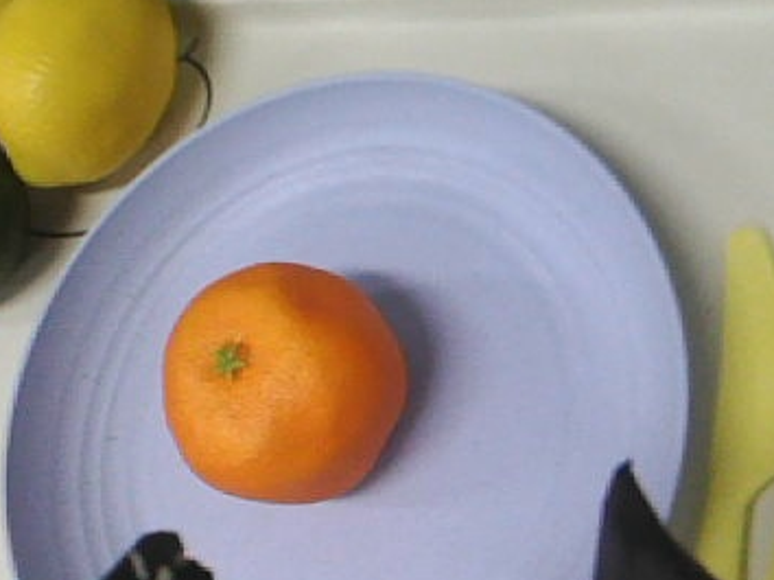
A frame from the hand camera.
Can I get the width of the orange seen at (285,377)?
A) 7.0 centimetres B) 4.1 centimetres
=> A)
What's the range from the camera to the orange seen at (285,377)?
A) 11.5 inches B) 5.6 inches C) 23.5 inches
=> A)
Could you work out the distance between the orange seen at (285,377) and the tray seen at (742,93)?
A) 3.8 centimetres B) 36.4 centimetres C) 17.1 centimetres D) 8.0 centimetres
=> C)
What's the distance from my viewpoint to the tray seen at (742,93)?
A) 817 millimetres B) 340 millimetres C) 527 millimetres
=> B)
